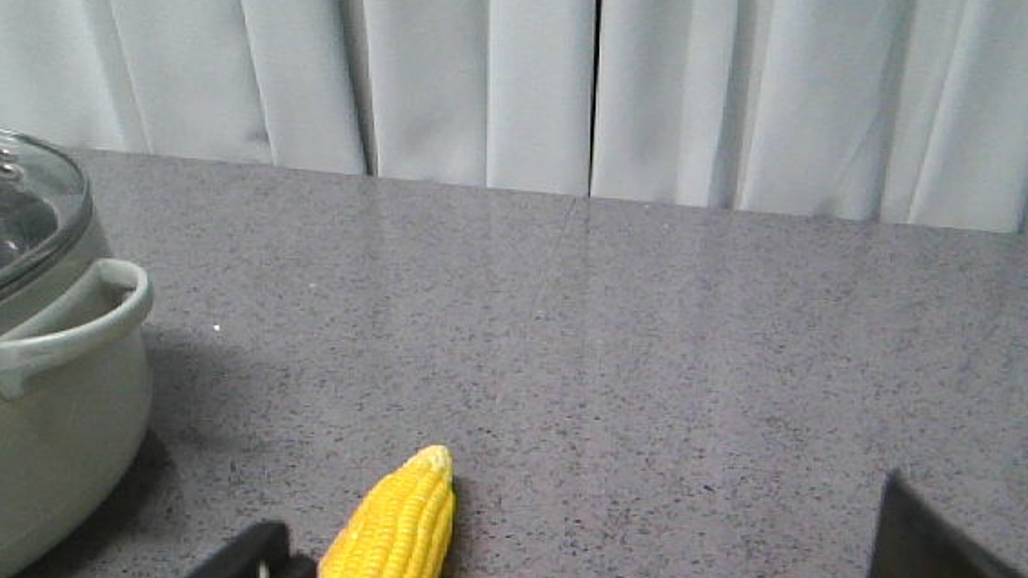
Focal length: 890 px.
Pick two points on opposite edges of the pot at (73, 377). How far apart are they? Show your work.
Physical size ~ 17.1 cm
Opposite edges: (73, 160), (73, 528)
Size in pixels = 528 - 160 = 368 px
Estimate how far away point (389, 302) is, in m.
0.611
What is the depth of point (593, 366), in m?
0.554
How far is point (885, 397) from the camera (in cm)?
53.6
